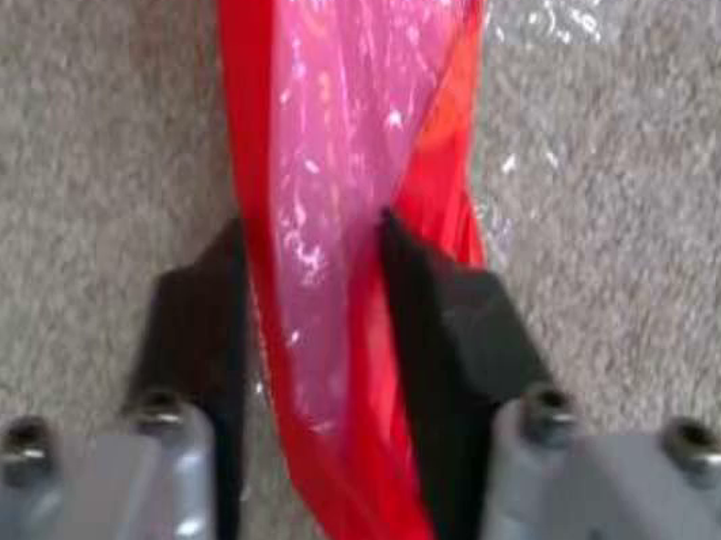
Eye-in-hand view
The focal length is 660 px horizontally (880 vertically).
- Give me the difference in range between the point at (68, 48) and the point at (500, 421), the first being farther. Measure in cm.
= 4.0
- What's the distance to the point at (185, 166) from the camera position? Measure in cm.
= 13.6
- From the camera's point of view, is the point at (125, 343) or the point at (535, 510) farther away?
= point at (125, 343)
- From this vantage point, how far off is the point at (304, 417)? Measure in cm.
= 12.4
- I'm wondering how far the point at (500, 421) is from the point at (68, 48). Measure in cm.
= 9.8
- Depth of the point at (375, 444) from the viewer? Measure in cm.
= 12.5
